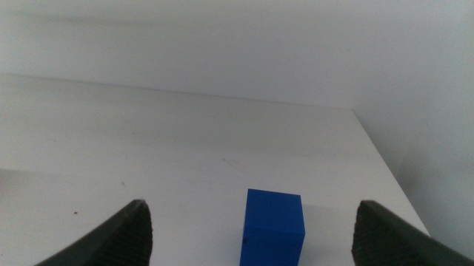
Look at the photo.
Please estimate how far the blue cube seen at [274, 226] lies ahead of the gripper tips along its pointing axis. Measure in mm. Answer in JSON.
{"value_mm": 124}

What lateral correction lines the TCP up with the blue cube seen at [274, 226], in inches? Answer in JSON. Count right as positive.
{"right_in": 0.9}

